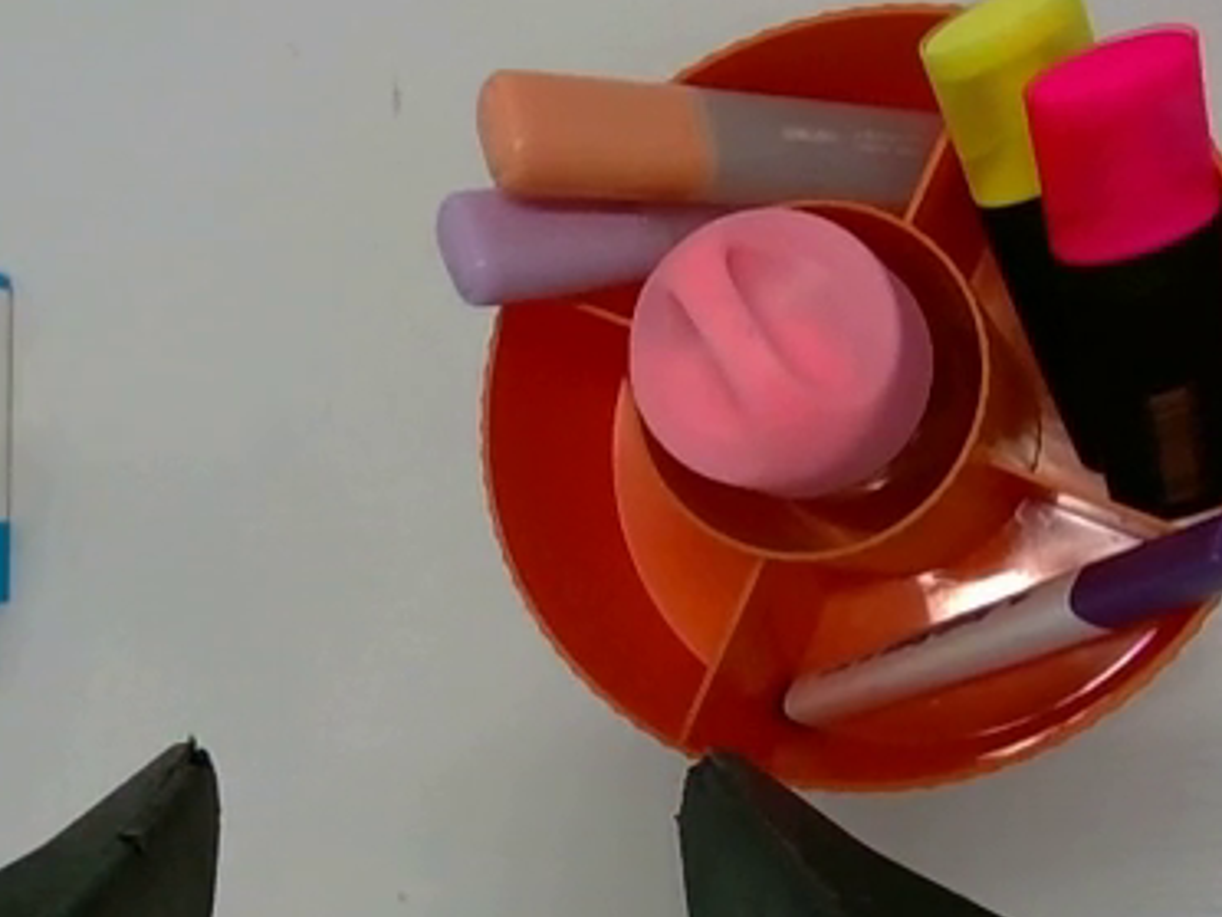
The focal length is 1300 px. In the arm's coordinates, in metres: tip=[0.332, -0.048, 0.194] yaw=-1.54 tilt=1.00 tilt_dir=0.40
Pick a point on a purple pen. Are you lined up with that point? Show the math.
Purple pen: at (1207, 560)
Where the gripper would land if lowered vertically: (810, 711)
Gap right in the image ~ 0.079 m
Gap up in the image ~ 0.028 m
Image right, in the arm's axes = (cos(yaw), sin(yaw)) = (cos(-1.54), sin(-1.54)) = (0.031, -1.000)
Image up, in the arm's axes = (-sin(yaw), cos(yaw)) = (1.000, 0.031)
Move = gap right * image right + gap up * image up = 0.079 * (0.031, -1.000) + 0.028 * (1.000, 0.031) = (0.030, -0.078) m
Target = tip + move = (0.332, -0.048) + (0.030, -0.078) = (0.362, -0.126) m
Length of the move = sqrt(0.030**2 + (-0.078)**2) = 0.084 m
Lined up (within 0.02 m)? 0.084 >= 0.02, so no
